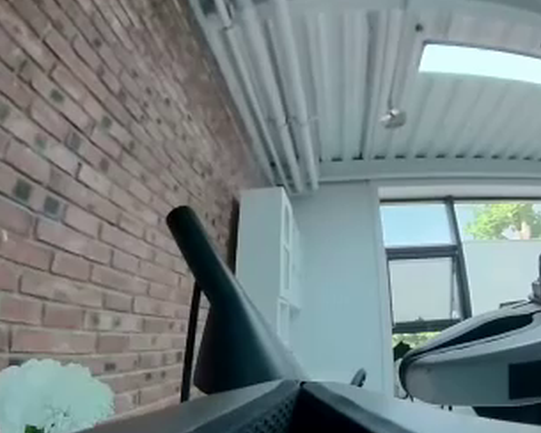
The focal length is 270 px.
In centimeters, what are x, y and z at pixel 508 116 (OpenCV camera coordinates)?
(229.3, -107.1, 202.5)

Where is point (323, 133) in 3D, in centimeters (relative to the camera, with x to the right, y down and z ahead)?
(51.9, -83.3, 262.1)

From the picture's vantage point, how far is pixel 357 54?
180.5 cm

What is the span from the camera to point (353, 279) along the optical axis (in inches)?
97.01

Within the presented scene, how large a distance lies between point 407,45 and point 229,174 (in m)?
1.550

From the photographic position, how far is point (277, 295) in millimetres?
1349

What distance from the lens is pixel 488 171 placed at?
2555 millimetres

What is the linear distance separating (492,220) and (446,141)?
122.6 cm

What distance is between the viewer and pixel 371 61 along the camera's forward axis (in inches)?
72.83

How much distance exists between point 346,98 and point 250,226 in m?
1.473

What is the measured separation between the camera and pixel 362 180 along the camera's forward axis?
2.918 meters

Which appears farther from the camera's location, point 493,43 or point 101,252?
point 493,43

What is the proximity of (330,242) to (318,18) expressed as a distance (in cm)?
194.4

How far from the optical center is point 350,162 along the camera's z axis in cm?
296.0

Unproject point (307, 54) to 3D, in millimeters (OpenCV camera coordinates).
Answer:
(250, -1195, 1831)

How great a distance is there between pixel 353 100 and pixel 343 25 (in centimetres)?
70.6

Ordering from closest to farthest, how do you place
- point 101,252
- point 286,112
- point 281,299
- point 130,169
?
point 101,252
point 130,169
point 281,299
point 286,112

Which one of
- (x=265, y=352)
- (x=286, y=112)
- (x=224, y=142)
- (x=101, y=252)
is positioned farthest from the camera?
(x=286, y=112)

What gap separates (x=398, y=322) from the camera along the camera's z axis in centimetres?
253.6

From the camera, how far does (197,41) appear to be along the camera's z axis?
130.2 centimetres

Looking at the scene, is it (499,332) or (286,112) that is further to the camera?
(286,112)

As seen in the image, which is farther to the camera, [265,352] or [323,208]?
[323,208]

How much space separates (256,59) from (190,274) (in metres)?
1.243
